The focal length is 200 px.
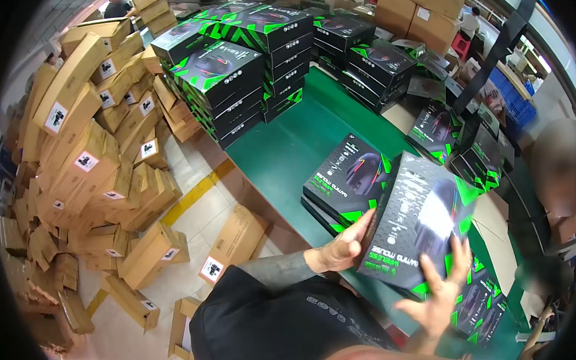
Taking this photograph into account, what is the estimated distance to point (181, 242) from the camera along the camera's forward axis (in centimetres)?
107.5

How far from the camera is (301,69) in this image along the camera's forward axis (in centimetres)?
50.7

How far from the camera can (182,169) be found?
4.415ft

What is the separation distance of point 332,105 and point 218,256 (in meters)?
0.903

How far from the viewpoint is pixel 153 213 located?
1091 millimetres

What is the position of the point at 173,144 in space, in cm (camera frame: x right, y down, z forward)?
(-95.9, -29.1, 143.8)

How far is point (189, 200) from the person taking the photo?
4.155ft

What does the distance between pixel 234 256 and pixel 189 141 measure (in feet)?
3.209

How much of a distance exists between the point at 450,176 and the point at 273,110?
1.640ft

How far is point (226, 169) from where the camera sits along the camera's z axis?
4.478ft

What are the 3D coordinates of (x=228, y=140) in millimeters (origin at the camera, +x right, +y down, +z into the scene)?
(-177, -117, 561)

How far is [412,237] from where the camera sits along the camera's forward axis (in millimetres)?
227

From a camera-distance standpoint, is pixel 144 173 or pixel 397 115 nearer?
pixel 397 115

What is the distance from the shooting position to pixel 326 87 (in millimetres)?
698

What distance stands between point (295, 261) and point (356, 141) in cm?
30.4

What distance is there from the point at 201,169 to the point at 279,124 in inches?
37.35

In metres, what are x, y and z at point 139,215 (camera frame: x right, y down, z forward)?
(-0.948, 0.225, 0.982)

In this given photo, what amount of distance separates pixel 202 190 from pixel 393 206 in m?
1.309

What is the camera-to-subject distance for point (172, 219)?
1.227 m
